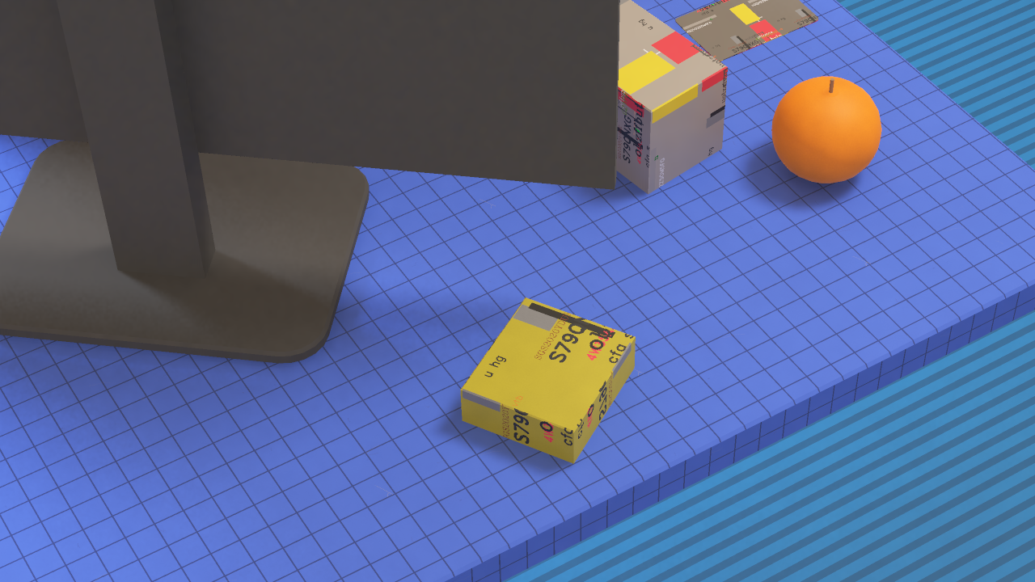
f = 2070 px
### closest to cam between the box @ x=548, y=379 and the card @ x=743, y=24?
Closer: the box

